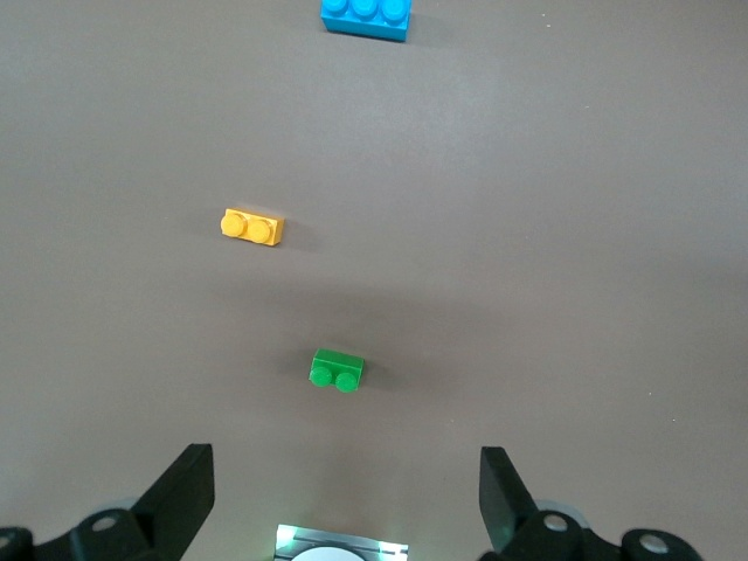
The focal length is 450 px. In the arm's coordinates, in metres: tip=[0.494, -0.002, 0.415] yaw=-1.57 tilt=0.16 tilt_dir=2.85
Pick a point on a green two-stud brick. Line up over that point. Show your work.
Green two-stud brick: at (336, 368)
Where the gripper would land: (384, 255)
Offset right in the image ≈ -0.061 m
Offset up in the image ≈ -0.135 m
Image right, in the arm's axes = (cos(yaw), sin(yaw)) = (cos(-1.57), sin(-1.57)) = (0.001, -1.000)
Image up, in the arm's axes = (-sin(yaw), cos(yaw)) = (1.000, 0.001)
Move = offset right · image right + offset up · image up = -0.061 · (0.001, -1.000) + (-0.135) · (1.000, 0.001) = (-0.135, 0.061) m
Goal = tip + move = (0.494, -0.002) + (-0.135, 0.061) = (0.359, 0.059) m
Distance to move = √((-0.135)² + 0.061²) = 0.148 m
Lined up already (within 0.02 m)? 0.148 ≥ 0.02, so no
